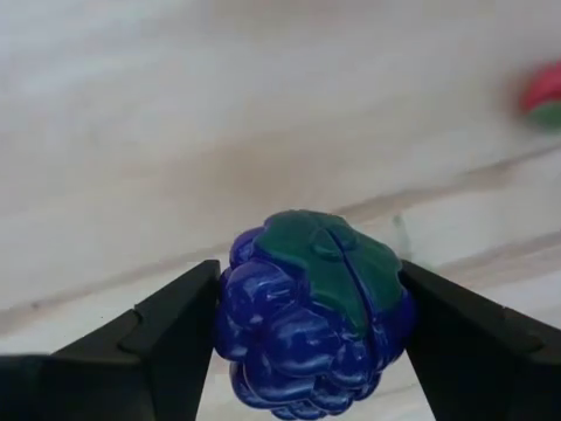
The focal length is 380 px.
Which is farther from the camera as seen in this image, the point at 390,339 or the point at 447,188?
the point at 447,188

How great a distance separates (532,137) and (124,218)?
0.688ft

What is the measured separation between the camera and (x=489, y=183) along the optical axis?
19.7 centimetres

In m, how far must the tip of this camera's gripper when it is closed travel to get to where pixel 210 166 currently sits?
0.095

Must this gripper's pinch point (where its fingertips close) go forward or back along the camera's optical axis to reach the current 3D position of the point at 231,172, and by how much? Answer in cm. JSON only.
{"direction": "forward", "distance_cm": 7.6}

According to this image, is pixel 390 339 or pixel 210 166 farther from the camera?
pixel 210 166

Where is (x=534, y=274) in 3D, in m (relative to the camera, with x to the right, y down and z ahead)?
(0.143, 0.036, 0.213)

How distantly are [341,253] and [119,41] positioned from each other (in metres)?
0.145

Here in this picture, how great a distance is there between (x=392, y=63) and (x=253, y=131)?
7.3 cm

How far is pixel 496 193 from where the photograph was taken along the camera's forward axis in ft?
0.653

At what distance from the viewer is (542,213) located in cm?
20.4

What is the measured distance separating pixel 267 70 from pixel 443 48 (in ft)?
0.276

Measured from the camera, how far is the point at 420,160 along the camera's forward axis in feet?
0.628

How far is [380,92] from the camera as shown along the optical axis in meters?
0.182

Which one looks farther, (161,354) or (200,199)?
(200,199)

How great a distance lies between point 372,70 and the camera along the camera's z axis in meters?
0.179

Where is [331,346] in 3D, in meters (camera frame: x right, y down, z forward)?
(0.010, 0.027, 0.074)

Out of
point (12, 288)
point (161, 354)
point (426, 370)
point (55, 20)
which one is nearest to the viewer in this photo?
point (161, 354)

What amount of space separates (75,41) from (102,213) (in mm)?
79

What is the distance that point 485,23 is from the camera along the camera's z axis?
7.00 inches

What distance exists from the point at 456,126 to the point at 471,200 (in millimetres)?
40

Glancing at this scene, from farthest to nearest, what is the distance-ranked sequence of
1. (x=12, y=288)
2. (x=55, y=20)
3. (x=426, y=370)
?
(x=12, y=288)
(x=55, y=20)
(x=426, y=370)

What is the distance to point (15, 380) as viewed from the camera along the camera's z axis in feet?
0.114

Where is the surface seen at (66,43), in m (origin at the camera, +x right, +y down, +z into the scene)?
(-0.095, -0.074, 0.165)

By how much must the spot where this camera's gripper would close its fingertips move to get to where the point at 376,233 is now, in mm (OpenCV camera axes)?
(42, -8, 90)

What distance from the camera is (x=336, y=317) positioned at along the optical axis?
75 millimetres

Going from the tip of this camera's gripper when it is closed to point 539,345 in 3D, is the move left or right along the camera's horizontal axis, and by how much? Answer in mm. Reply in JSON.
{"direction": "right", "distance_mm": 33}
